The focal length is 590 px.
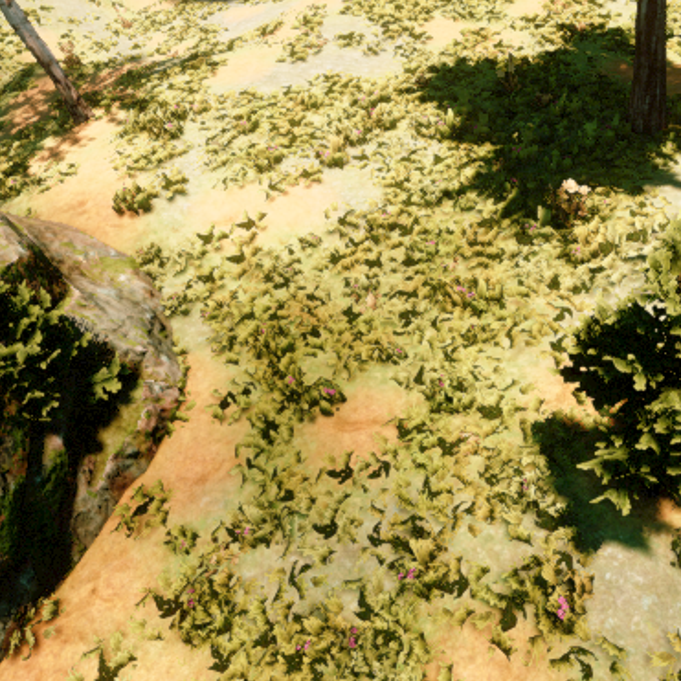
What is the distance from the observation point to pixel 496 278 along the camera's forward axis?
9.53 meters

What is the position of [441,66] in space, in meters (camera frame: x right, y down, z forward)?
(2.54, -6.85, 14.16)

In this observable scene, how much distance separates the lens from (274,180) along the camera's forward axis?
11.6m

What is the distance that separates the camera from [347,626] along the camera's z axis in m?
6.72

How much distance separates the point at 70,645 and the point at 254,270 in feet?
20.3

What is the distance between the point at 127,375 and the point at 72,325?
1089mm

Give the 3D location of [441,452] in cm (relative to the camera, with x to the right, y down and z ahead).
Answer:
(135, 145, 781)

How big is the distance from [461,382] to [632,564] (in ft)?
10.2

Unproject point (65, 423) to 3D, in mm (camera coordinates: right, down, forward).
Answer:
(-3701, 1084, 8194)

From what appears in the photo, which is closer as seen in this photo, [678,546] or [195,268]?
[678,546]

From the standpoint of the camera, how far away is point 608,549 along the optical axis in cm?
640

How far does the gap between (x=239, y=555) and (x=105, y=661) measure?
183 cm

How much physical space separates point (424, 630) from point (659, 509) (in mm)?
2912

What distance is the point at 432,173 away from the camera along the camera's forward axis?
1140 cm

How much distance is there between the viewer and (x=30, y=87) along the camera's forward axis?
16936mm

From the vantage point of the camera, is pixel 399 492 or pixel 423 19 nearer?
pixel 399 492

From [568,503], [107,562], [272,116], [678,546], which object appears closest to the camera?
[678,546]

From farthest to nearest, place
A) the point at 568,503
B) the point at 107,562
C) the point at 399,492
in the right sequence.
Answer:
1. the point at 107,562
2. the point at 399,492
3. the point at 568,503

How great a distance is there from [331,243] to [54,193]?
5970mm

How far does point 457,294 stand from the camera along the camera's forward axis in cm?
942

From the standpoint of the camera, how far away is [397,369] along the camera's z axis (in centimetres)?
889

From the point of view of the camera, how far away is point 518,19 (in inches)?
594

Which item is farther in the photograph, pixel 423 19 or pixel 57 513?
pixel 423 19
